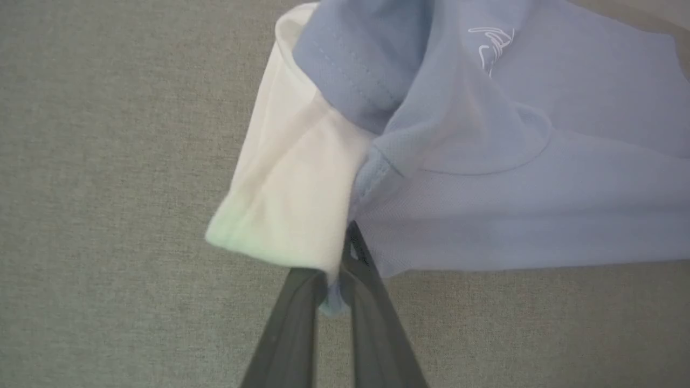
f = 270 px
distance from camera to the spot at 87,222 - 145 millimeters
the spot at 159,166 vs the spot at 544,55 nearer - the spot at 159,166
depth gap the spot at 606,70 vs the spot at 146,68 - 74 millimeters
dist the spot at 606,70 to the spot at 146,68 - 393 millimeters
